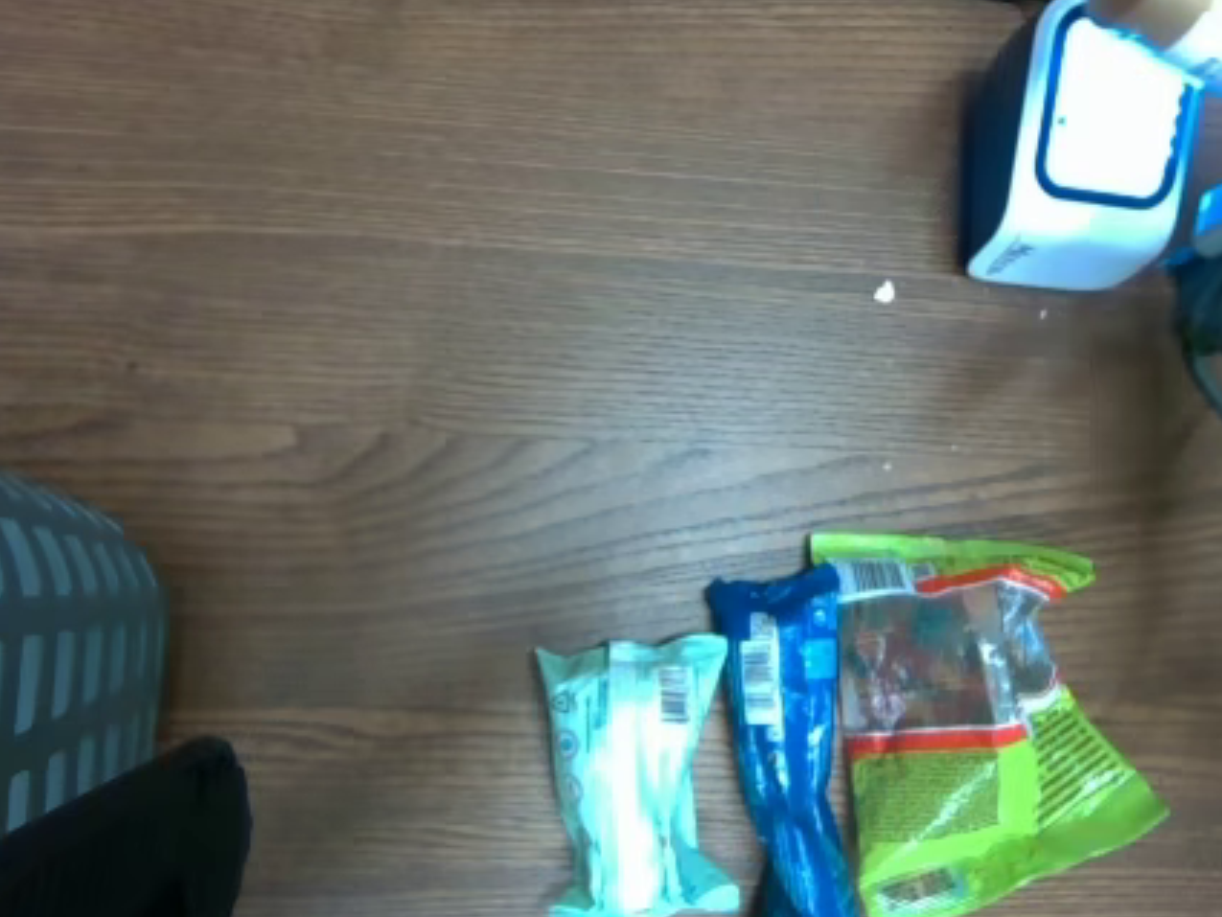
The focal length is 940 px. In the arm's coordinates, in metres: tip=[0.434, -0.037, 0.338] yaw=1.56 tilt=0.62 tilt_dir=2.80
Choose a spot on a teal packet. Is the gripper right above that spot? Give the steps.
Teal packet: at (628, 691)
Spot straight below the gripper: (552, 625)
Offset right in the image ≈ 0.030 m
Offset up in the image ≈ -0.026 m
Image right, in the arm's axes = (cos(yaw), sin(yaw)) = (cos(1.56), sin(1.56)) = (0.011, 1.000)
Image up, in the arm's axes = (-sin(yaw), cos(yaw)) = (-1.000, 0.011)
Move = offset right × image right + offset up × image up = 0.030 × (0.011, 1.000) + (-0.026) × (-1.000, 0.011) = (0.026, 0.030) m
Target = tip + move = (0.434, -0.037) + (0.026, 0.030) = (0.460, -0.007) m
Length of the move = √(0.026² + 0.030²) = 0.040 m
Lined up (within 0.02 m)? 0.040 ≥ 0.02, so no
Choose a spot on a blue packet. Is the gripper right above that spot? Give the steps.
Blue packet: at (774, 616)
Spot straight below the gripper: (552, 625)
Offset right in the image ≈ 0.098 m
Offset up in the image ≈ 0.005 m
Image right, in the arm's axes = (cos(yaw), sin(yaw)) = (cos(1.56), sin(1.56)) = (0.011, 1.000)
Image up, in the arm's axes = (-sin(yaw), cos(yaw)) = (-1.000, 0.011)
Move = offset right × image right + offset up × image up = 0.098 × (0.011, 1.000) + 0.005 × (-1.000, 0.011) = (-0.004, 0.098) m
Target = tip + move = (0.434, -0.037) + (-0.004, 0.098) = (0.430, 0.061) m
Length of the move = √((-0.004)² + 0.098²) = 0.098 m
Lined up (within 0.02 m)? 0.098 ≥ 0.02, so no
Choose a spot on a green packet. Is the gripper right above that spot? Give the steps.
Green packet: at (999, 794)
Spot straight below the gripper: (552, 625)
Offset right in the image ≈ 0.198 m
Offset up in the image ≈ -0.074 m
Image right, in the arm's axes = (cos(yaw), sin(yaw)) = (cos(1.56), sin(1.56)) = (0.011, 1.000)
Image up, in the arm's axes = (-sin(yaw), cos(yaw)) = (-1.000, 0.011)
Move = offset right × image right + offset up × image up = 0.198 × (0.011, 1.000) + (-0.074) × (-1.000, 0.011) = (0.076, 0.197) m
Target = tip + move = (0.434, -0.037) + (0.076, 0.197) = (0.510, 0.160) m
Length of the move = √(0.076² + 0.197²) = 0.211 m
Lined up (within 0.02 m)? 0.211 ≥ 0.02, so no
